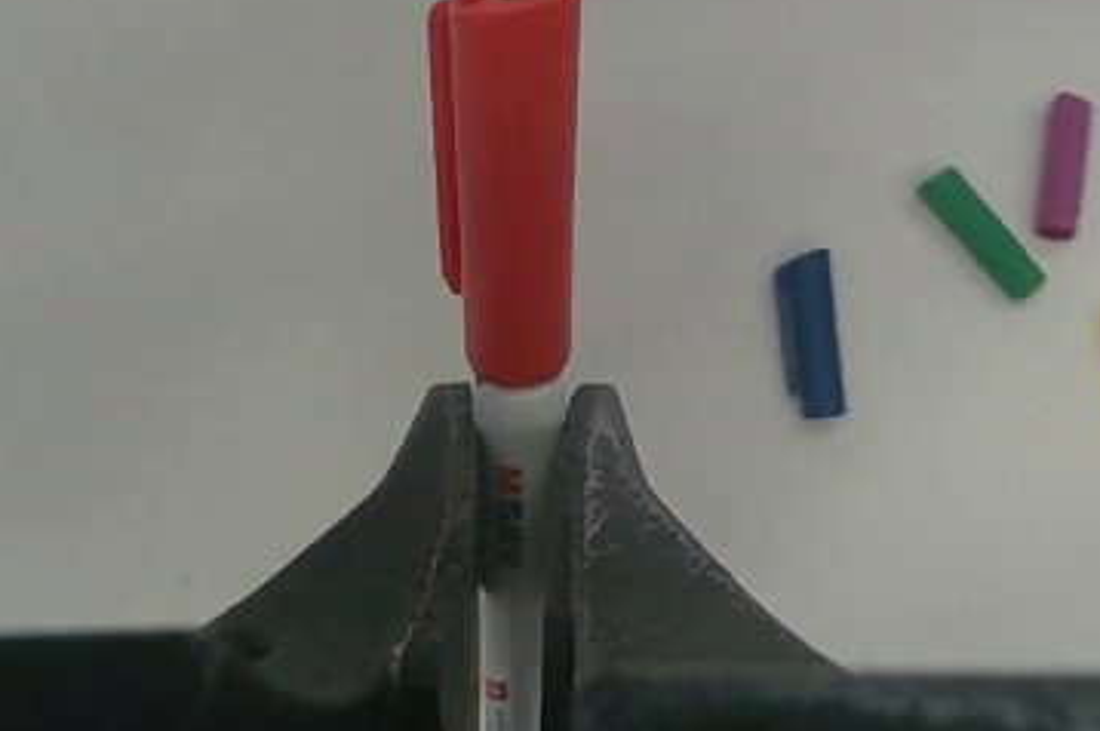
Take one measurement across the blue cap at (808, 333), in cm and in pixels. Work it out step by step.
Actual size ≈ 4.0 cm
Edges: (800, 257), (818, 419)
Size in pixels = √((818 - 800)² + (419 - 257)²) = 163 px
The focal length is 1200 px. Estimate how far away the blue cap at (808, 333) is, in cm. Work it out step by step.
Depth = focal length · actual size / size in pixels = 1200 · 4.0 / 163 = 29.4 cm
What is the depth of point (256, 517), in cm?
25.0
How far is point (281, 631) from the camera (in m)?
0.077
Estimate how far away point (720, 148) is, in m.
0.310
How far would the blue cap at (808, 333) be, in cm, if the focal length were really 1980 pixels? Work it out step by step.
Depth = focal length · actual size / size in pixels = 1980 · 4.0 / 163 = 48.6 cm
